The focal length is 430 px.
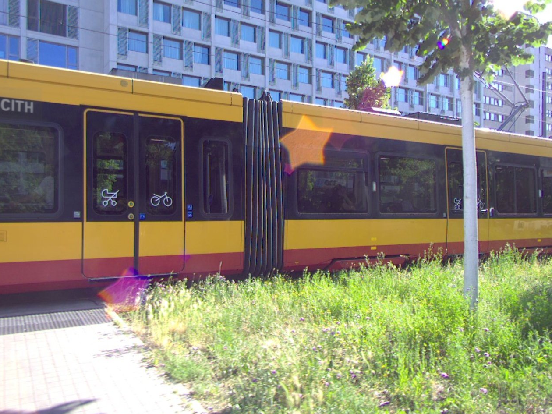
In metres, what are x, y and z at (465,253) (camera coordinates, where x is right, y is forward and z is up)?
(2.13, 5.13, -0.50)

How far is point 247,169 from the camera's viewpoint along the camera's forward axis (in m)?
7.33

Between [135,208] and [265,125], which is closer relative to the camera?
[135,208]

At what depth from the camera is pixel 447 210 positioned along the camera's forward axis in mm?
10088

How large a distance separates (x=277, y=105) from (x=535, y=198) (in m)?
8.70

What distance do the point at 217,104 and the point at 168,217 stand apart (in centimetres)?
200

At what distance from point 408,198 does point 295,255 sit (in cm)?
319

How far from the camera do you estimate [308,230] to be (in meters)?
8.02

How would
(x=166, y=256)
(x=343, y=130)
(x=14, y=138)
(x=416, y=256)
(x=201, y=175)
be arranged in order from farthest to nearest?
(x=416, y=256) > (x=343, y=130) > (x=201, y=175) > (x=166, y=256) > (x=14, y=138)

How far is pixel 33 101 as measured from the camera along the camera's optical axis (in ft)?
18.4

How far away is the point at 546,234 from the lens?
12.4m

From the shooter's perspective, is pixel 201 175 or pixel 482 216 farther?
pixel 482 216

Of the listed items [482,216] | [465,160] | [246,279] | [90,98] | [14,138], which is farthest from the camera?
[482,216]

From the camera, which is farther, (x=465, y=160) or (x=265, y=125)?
(x=265, y=125)

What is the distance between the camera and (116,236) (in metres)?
6.13

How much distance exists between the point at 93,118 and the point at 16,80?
1.07 metres

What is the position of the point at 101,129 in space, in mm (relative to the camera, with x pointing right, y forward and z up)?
(-2500, 5972, 1071)

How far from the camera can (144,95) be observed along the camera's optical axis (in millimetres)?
6424

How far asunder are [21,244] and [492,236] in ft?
34.0

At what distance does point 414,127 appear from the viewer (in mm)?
9701

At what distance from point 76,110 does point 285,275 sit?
4255 millimetres

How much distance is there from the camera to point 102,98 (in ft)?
20.0

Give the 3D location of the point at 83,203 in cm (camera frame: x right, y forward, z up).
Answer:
(-274, 591, 5)
